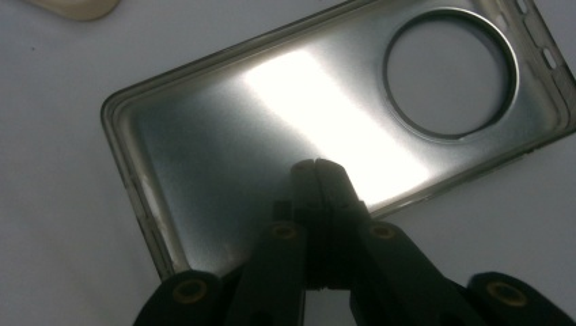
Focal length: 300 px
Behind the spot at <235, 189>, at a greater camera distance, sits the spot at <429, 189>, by 24 mm.
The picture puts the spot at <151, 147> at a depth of 96 mm.
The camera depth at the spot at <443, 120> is 123 mm.
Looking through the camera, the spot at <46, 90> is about 118 mm away.
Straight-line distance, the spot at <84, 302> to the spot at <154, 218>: 49 mm.
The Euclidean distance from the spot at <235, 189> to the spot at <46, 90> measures 92 mm.
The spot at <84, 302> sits 112 mm from the camera.
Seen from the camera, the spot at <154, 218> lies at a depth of 99 mm.
